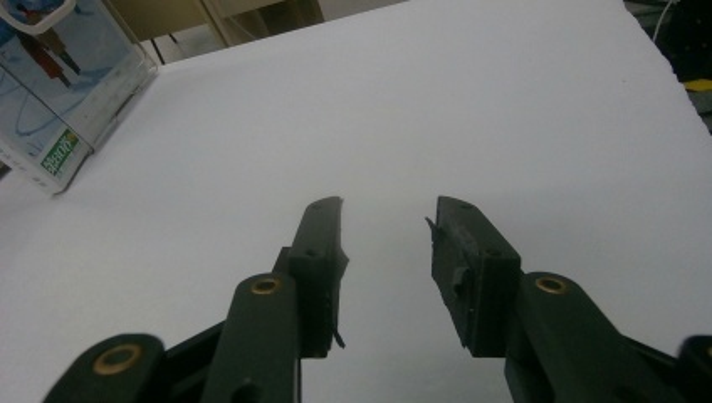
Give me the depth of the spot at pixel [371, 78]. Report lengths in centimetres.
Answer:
About 28 cm
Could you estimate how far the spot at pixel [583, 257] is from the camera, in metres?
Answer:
About 0.15 m
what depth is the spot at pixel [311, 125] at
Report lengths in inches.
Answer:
About 10 in
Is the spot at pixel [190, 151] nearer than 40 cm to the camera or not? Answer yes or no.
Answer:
Yes
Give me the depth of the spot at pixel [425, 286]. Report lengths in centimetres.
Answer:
About 16 cm
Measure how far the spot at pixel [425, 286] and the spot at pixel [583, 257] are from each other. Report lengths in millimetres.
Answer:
About 65 mm
